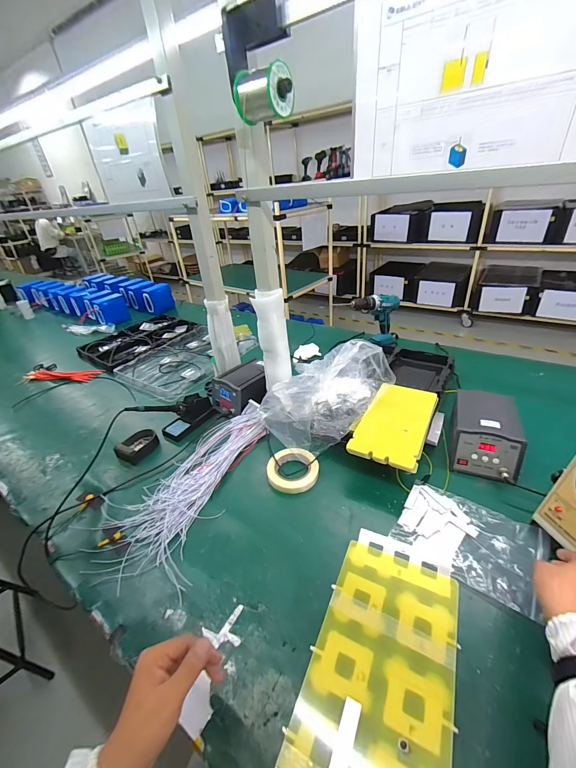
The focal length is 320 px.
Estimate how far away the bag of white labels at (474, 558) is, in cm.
57.5
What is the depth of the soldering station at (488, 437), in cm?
71.8
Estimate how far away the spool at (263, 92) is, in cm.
52.2
